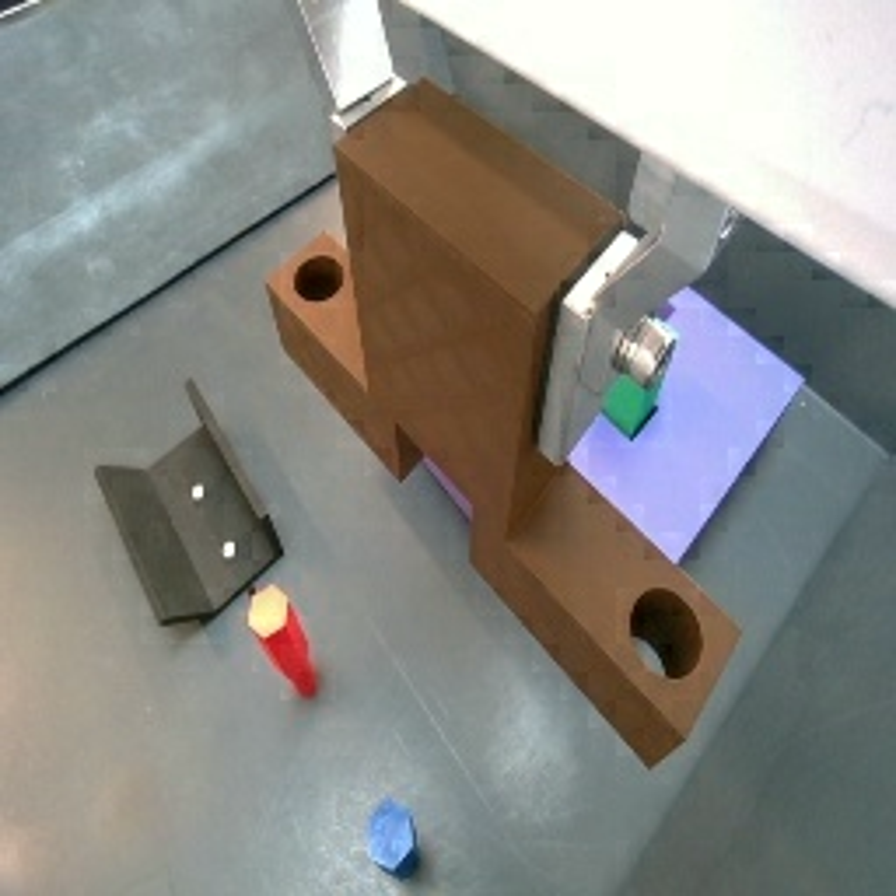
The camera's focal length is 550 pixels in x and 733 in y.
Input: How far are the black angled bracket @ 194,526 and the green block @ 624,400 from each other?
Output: 12.8in
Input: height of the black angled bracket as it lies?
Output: 1.4in
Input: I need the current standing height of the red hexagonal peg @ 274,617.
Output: 3.9in
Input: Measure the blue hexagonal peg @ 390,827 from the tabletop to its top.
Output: 3.9in
